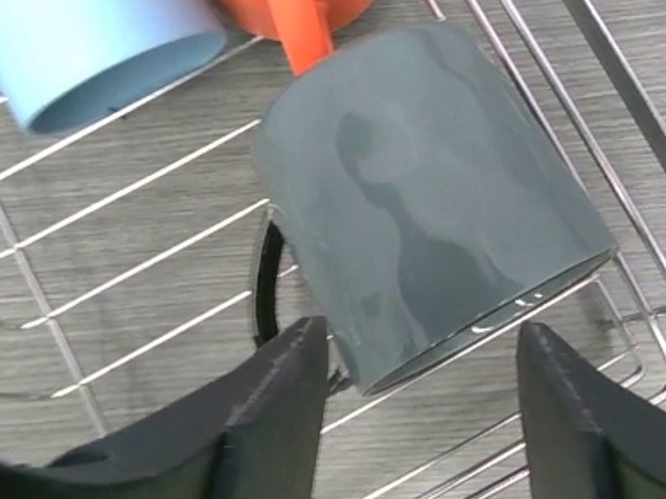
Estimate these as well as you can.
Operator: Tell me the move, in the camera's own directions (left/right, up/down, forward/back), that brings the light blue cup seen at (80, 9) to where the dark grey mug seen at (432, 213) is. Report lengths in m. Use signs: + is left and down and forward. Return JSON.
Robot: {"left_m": -0.107, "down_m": 0.064, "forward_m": -0.032}
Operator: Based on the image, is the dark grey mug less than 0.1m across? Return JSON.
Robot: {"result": true}
